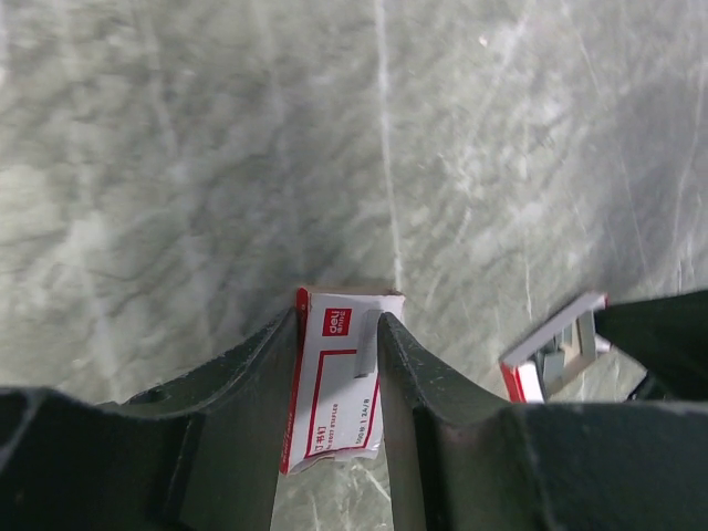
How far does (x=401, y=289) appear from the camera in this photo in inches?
6.87

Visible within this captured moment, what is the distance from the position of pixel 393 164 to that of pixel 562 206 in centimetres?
10.5

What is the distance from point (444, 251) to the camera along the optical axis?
0.597 ft

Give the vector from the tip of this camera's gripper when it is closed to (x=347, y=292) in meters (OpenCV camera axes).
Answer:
(0.004, -0.009, 0.004)

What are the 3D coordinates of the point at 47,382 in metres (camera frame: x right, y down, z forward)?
(-0.085, 0.032, 0.120)

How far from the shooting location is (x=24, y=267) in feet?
0.367

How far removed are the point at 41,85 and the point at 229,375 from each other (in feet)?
0.284

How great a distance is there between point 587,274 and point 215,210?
20.2 cm

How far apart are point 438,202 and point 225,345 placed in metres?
0.098

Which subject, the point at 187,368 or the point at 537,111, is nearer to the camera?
the point at 187,368

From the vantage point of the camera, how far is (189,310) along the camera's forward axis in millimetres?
135

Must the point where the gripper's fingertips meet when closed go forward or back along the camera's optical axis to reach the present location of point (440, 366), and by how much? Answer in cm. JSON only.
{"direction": "back", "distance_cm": 5.4}

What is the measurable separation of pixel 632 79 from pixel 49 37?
25.1 cm

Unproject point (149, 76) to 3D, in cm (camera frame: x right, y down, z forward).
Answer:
(-5.5, -5.2, 11.7)

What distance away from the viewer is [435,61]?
6.32 inches

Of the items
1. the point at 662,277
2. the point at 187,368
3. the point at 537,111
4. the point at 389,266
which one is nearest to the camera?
the point at 187,368

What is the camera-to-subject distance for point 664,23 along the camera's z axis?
22.5cm

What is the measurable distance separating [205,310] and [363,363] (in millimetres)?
59

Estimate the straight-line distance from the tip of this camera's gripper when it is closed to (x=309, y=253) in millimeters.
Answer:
25

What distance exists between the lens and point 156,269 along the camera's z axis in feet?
0.419

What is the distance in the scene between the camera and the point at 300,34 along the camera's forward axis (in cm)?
13.4

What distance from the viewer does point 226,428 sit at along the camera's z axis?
7.3cm

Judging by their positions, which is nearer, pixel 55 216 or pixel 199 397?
pixel 199 397

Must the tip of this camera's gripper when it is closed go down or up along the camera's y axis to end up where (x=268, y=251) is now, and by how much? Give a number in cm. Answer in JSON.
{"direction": "up", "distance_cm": 2.3}

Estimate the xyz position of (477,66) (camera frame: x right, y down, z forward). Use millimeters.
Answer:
(49, -80, 170)

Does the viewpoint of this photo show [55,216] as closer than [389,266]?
Yes

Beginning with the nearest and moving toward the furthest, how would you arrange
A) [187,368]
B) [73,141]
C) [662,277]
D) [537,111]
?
[73,141]
[187,368]
[537,111]
[662,277]
